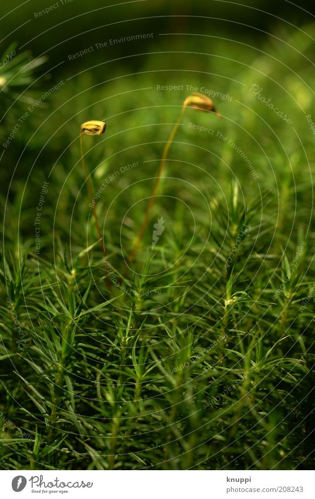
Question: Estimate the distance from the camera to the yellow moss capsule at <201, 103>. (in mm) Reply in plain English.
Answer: Looks like 107 mm.

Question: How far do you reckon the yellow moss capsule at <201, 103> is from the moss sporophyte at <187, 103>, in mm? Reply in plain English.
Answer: Looks like 2 mm.

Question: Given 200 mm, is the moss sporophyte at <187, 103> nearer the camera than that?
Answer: Yes.

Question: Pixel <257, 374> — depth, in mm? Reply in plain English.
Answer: Looks like 96 mm.

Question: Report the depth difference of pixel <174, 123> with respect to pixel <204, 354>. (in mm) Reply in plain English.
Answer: About 43 mm further away.

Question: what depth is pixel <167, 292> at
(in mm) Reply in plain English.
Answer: Looks like 105 mm.

